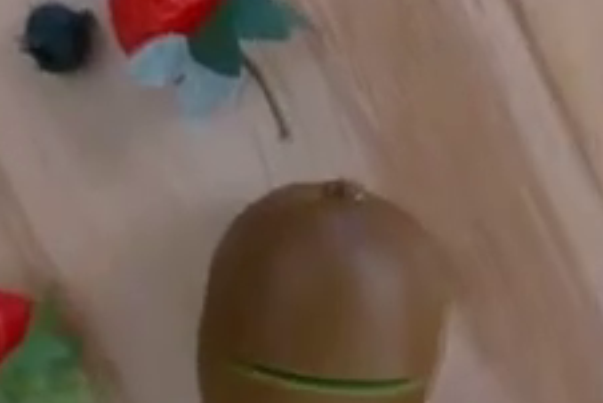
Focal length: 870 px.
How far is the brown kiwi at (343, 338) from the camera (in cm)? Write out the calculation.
Real size ≈ 4.9 cm
Endpoints: (204, 314), (440, 356)
Size in pixels = sqrt((440 - 204)^2 + (356 - 314)^2) = 240 px
Distance from the camera = focal length * real size / size in pixels = 870 * 4.9 / 240 = 17.8 cm
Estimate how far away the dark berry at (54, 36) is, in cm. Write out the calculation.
Real size ≈ 1.5 cm
Endpoints: (22, 30), (92, 44)
Size in pixels = sqrt((92 - 22)^2 + (44 - 30)^2) = 71 px
Distance from the camera = focal length * real size / size in pixels = 870 * 1.5 / 71 = 18.4 cm
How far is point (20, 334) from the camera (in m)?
0.19
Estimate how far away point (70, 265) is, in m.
0.21
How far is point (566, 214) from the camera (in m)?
0.20
